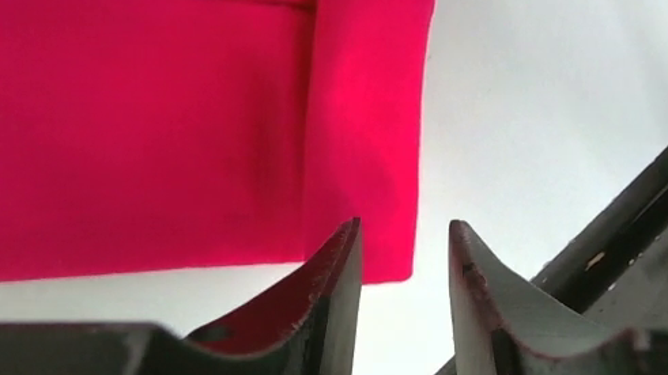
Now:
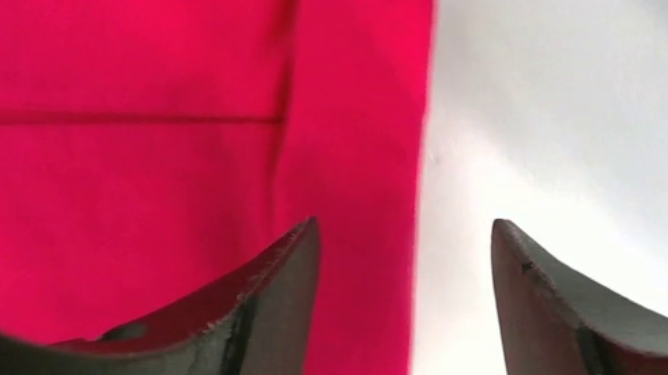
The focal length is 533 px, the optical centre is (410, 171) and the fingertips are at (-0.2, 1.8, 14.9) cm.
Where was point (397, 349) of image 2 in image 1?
[407, 222]
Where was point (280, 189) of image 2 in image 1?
[313, 79]
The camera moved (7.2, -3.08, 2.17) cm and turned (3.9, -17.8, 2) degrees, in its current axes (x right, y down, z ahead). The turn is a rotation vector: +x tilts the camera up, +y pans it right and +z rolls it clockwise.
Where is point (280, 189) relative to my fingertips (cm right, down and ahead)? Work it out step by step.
Match in image 1: (313, 79)
Lens distortion: small
Corrected for the turn = (313, 79) rotated by (-3.9, 17.8, -2) degrees = (478, 117)
Parallax in x = 478 - 280 = 198 px
Pixels from centre = 478 - 410 = 68 px
Depth = (focal length * move right - pixels from centre * move ahead) / parallax = (533 * 7.2 - 68 * 2.17) / 198 = (3837.6 - 147.56) / 198 = 3690.04 / 198 = 18.6 cm
Right of the camera = (x - centre x) * depth / focal length = (280 - 410) * 18.6 / 533 = -4.5 cm
Down from the camera = (y - centre y) * depth / focal length = (189 - 171) * 18.6 / 533 = 0.6 cm
From the fingertips = (right, down, depth) - fingertips = (-4.5, 0.6, 18.6) - (-0.2, 1.8, 14.9) = (-4.3, -1.2, 3.7) cm
Is that point where the fingertips would close? no
